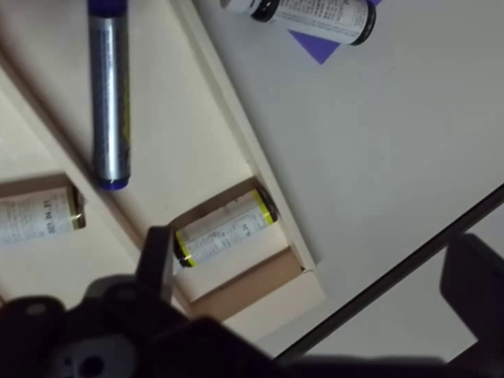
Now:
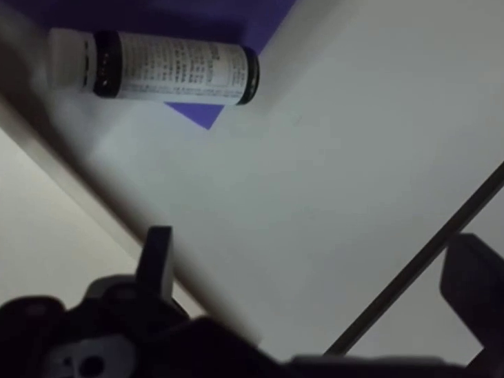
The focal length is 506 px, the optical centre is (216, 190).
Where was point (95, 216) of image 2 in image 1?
[226, 117]
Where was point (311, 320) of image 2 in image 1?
[365, 252]
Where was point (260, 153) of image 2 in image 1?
[355, 93]
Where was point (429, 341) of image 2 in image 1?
hidden
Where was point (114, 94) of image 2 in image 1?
[268, 18]
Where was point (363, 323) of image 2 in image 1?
[406, 267]
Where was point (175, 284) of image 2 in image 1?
[271, 186]
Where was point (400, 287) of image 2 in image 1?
[444, 241]
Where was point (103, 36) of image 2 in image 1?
out of view
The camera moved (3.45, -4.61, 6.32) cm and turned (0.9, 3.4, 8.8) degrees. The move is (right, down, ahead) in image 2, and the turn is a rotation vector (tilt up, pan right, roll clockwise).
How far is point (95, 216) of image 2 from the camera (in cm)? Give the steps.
Match in image 1: (226, 117)
Lens distortion: small
With the camera's turn undone = (226, 117) rotated by (-0.9, -3.4, -8.8) degrees = (185, 127)
Parallax in x = 185 - 95 = 90 px
Pixels from centre = 185 - 216 = -31 px
Depth = (focal length * move right - pixels from centre * move ahead) / parallax = (506 * 3.45 - (-31) * 6.32) / 90 = (1745.7 - (-195.92)) / 90 = 1941.62 / 90 = 21.6 cm
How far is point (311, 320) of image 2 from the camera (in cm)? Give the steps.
Match in image 1: (365, 252)
Lens distortion: small
With the camera's turn undone = (365, 252) rotated by (-0.9, -3.4, -8.8) degrees = (341, 238)
Parallax in y = 238 - 320 = -82 px
Pixels from centre = 238 - 190 = 48 px
Depth = (focal length * move down - pixels from centre * move ahead) / parallax = (506 * (-4.61) - 48 * 6.32) / (-82) = (-2332.66 - 303.36) / (-82) = -2636.02 / (-82) = 32.1 cm
